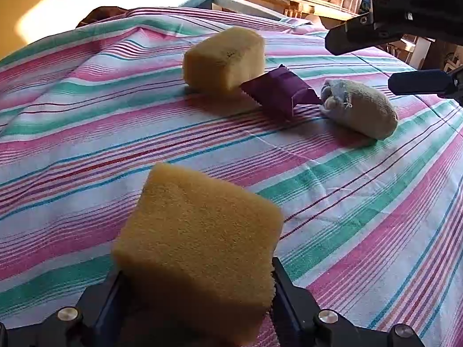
> If the picture were rotated 90 degrees to the left, would the yellow sponge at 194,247 sit below or above the purple packet at 278,89? Return JSON.
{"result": "below"}
> Quick one: tapping the purple packet at 278,89 to move it farther from the yellow sponge. right or left side, as seen in the image? Return JSON.
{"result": "left"}
